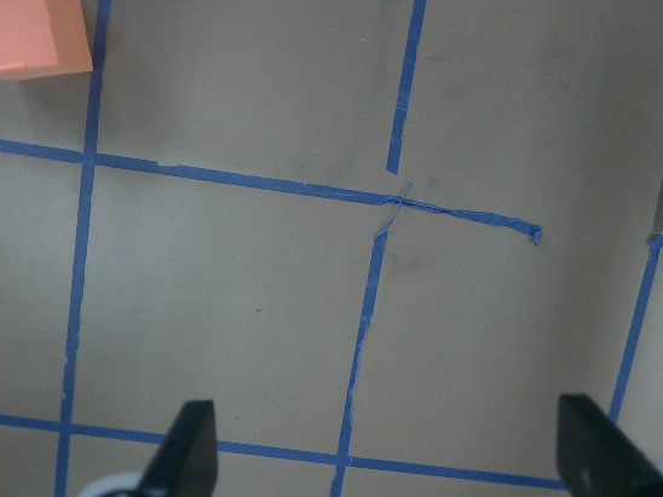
Is the gripper more to the left than the orange block at column 22, row 24 is? no
In the end effector frame, what up/down move lines me up with the orange block at column 22, row 24? up 15.9 cm
Would a 37 cm advance of the TCP along its approach vector fall short of the orange block at column 22, row 24? no
